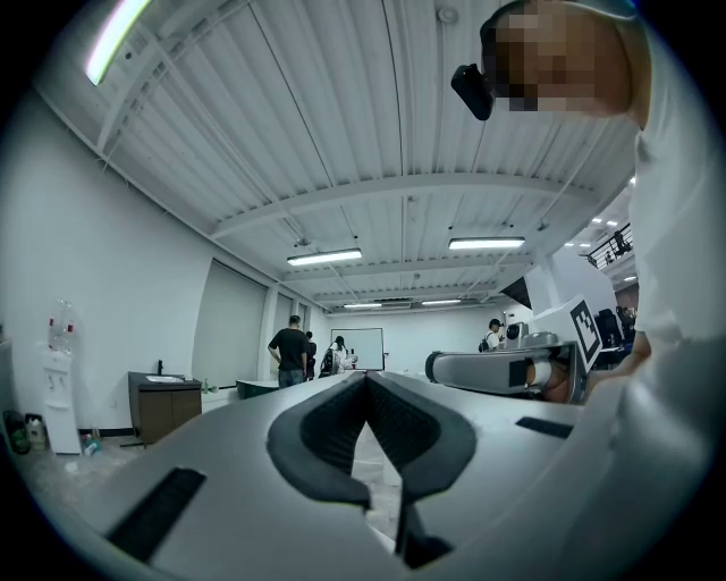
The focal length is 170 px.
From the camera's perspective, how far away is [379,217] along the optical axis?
230.0 cm

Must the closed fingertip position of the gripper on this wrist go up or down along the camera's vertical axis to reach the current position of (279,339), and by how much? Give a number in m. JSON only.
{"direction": "down", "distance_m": 0.789}

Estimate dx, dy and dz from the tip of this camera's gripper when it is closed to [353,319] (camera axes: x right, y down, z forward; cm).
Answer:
(-34.3, 87.3, 516.2)

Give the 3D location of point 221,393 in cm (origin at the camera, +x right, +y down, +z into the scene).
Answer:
(-248.1, 180.7, 219.3)

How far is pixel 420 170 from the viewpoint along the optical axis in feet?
5.125

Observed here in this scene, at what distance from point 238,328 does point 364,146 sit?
12.173 ft

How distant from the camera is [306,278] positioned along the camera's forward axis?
3.887 metres

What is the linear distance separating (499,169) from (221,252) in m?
4.339

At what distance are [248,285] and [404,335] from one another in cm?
436.9

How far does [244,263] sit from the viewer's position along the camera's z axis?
3108mm

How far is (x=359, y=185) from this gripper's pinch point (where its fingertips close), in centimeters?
197.5

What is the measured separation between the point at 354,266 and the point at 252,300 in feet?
7.994

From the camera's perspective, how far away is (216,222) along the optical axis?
6.957ft

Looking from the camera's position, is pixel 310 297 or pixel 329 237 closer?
pixel 329 237

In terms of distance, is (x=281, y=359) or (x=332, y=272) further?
(x=332, y=272)

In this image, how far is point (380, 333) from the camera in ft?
12.895

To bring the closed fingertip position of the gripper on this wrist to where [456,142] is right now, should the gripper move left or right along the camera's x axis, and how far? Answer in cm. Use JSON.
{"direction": "right", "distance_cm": 86.8}

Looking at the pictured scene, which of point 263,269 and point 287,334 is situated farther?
point 263,269

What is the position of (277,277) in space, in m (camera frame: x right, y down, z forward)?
(-2.067, -0.297, 3.814)

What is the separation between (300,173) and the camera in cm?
157.7

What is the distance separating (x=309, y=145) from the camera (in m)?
1.288

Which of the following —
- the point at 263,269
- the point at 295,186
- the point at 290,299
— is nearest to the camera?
the point at 295,186

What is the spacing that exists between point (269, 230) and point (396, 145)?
7.200ft

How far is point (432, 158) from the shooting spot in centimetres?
140.2

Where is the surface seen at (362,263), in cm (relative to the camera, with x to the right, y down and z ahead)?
(-3.5, -56.1, 363.8)

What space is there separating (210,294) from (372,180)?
3.136 metres

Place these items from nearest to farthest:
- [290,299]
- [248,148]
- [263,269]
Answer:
[248,148] < [263,269] < [290,299]
